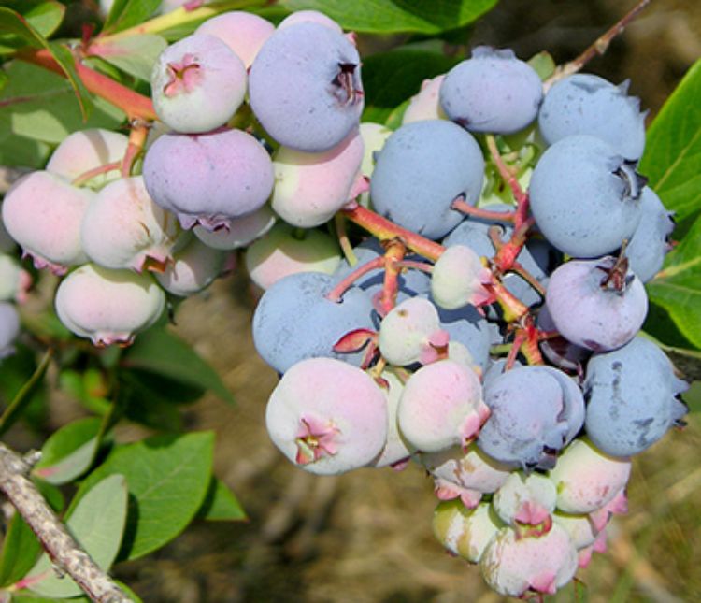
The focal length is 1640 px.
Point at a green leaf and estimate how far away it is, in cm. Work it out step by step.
Location: (158, 486)
Edges: (119, 555), (199, 432)
Size in pixels = √((199 − 119)² + (555 − 432)²) = 147 px
Physical size ≈ 2.3 cm
Distance = focal length × physical size ÷ size in pixels = 1640 × 2.3 ÷ 147 = 25.7 cm
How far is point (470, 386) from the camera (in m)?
0.17
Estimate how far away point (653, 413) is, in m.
0.17
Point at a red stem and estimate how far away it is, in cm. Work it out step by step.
Location: (97, 84)
Edges: (22, 50), (155, 114)
Size in pixels = √((155 − 22)² + (114 − 50)²) = 148 px
Physical size ≈ 1.8 cm
Distance = focal length × physical size ÷ size in pixels = 1640 × 1.8 ÷ 148 = 19.9 cm
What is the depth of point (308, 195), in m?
0.18
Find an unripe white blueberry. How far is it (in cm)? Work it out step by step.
Location: (327, 416)
Edges: (272, 393), (385, 441)
Size in pixels = √((385 − 272)² + (441 − 393)²) = 123 px
Physical size ≈ 1.3 cm
Distance = focal length × physical size ÷ size in pixels = 1640 × 1.3 ÷ 123 = 17.3 cm
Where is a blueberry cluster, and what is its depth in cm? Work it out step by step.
Location: (478, 302)
Edges: (466, 556), (511, 55)
Size in pixels = √((511 − 466)² + (556 − 55)²) = 503 px
Physical size ≈ 5.4 cm
Distance = focal length × physical size ÷ size in pixels = 1640 × 5.4 ÷ 503 = 17.6 cm
